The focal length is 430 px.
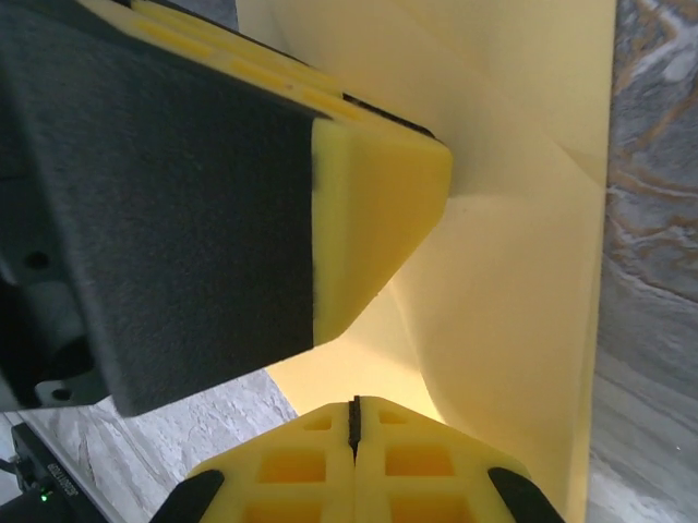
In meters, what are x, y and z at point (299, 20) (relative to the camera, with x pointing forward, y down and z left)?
(0.109, -0.062, 0.013)

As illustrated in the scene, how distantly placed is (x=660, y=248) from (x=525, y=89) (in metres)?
0.038

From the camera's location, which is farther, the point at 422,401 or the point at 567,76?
the point at 422,401

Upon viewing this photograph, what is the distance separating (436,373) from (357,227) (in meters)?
0.059

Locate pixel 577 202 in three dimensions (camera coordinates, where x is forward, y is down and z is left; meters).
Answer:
(0.080, -0.011, -0.043)

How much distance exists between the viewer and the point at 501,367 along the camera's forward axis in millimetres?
96

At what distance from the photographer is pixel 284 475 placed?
0.238 feet

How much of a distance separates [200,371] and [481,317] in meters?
0.062

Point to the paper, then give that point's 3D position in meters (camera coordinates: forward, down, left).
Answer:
(522,283), at (0.089, 0.005, -0.036)

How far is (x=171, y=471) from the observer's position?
0.711 ft

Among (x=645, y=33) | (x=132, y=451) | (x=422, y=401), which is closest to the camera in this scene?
(x=645, y=33)

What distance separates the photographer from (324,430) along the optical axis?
0.076 metres

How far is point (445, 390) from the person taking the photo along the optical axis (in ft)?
0.350

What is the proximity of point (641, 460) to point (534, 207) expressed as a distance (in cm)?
5.4

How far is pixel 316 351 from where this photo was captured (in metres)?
0.132

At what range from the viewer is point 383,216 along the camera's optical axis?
6.7cm

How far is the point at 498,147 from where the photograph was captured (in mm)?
86

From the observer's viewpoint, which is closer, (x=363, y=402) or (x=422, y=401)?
(x=363, y=402)
